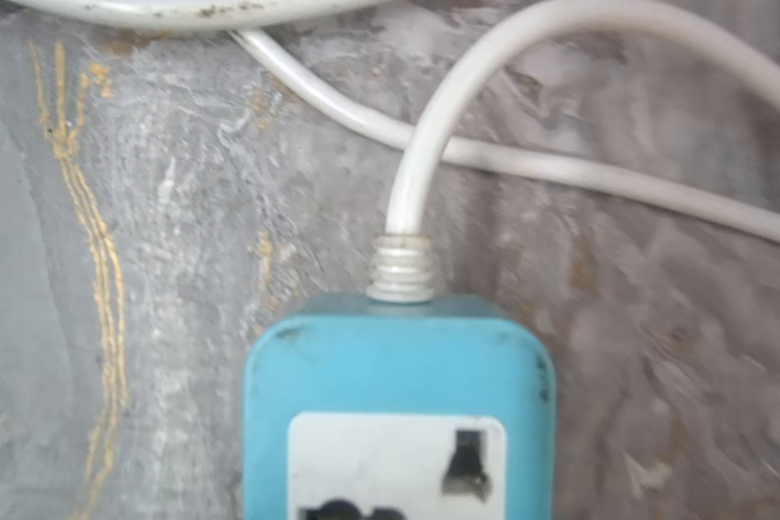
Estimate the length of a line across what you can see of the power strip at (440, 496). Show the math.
Actual size ~ 4.4 cm
Opposite edges: (243, 496), (552, 497)
Size in the image = sqrt((552 - 243)**2 + (497 - 496)**2) = 309 px
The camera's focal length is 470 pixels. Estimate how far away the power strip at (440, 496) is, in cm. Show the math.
Depth = focal length * actual size / size in the image = 470 * 4.4 / 309 = 6.7 cm
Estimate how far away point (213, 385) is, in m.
0.131
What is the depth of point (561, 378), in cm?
13.4
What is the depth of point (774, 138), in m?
0.133
